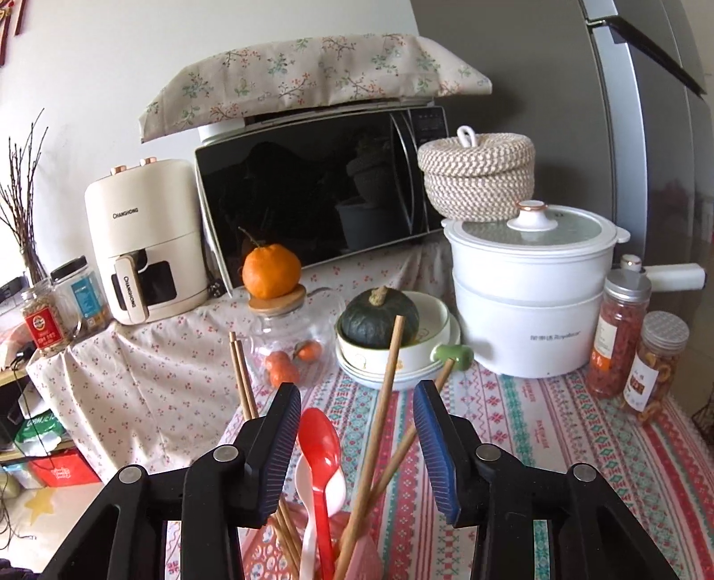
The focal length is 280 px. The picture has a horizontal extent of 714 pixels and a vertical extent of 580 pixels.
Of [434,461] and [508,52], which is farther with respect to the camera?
[508,52]

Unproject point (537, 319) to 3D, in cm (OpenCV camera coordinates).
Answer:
(20.0, 2.2, 32.7)

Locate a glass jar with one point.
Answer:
(290, 343)

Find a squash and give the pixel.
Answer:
(379, 321)

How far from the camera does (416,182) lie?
1.895 feet

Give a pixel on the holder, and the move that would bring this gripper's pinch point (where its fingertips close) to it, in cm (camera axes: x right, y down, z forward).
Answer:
(267, 557), offset (-7.3, 16.9, 6.5)

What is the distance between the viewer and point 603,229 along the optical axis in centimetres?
31.8

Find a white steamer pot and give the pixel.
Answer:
[530, 299]

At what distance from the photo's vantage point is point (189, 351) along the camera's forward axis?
1.869 feet

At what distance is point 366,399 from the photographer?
1.366ft

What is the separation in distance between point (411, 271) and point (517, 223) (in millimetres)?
314

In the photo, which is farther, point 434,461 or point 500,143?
point 500,143

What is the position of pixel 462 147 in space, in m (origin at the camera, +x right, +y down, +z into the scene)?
(0.141, -0.206, 0.396)

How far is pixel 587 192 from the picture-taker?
0.49 metres

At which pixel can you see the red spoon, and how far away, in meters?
(319,451), 0.163 meters

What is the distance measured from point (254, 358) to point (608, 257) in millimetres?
486

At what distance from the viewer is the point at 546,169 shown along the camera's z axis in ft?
1.85

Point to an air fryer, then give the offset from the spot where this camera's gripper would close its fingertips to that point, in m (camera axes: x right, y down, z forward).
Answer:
(143, 241), offset (-0.386, -0.141, 0.360)

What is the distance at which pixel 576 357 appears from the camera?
342 mm

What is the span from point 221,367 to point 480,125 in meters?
0.81

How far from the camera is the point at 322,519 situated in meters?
0.16

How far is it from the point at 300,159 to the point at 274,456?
0.50 meters

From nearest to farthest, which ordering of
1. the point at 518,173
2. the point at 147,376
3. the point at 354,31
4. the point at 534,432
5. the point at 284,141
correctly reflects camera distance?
the point at 534,432 < the point at 518,173 < the point at 284,141 < the point at 147,376 < the point at 354,31
